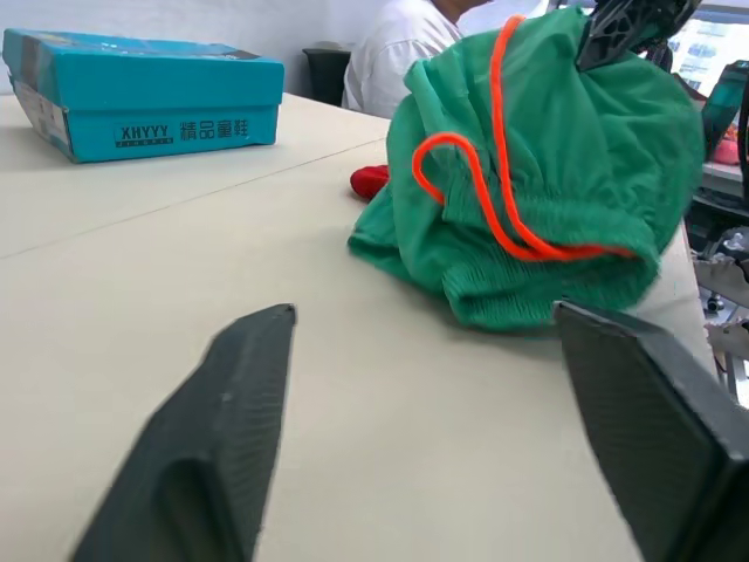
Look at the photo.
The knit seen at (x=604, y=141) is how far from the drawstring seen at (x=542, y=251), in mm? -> around 70 millimeters
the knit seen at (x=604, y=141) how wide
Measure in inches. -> around 7.0 inches
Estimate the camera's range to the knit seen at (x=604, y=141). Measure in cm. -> around 25.0 centimeters
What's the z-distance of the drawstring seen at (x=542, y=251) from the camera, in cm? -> around 24.6 centimeters
